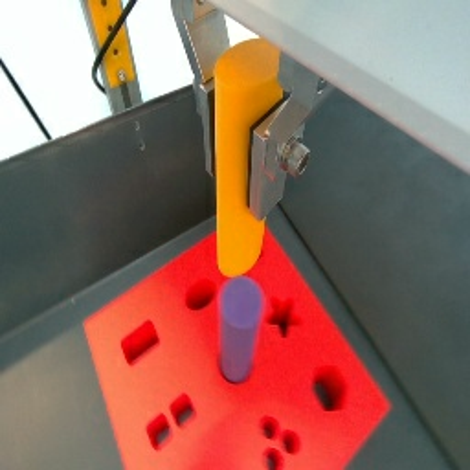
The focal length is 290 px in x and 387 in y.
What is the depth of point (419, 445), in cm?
30.8
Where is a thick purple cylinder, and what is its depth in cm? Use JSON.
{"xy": [241, 300], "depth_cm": 21.5}
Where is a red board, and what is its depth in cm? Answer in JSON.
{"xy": [307, 401], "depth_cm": 27.9}
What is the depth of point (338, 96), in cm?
39.8
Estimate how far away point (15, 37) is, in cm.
36.6
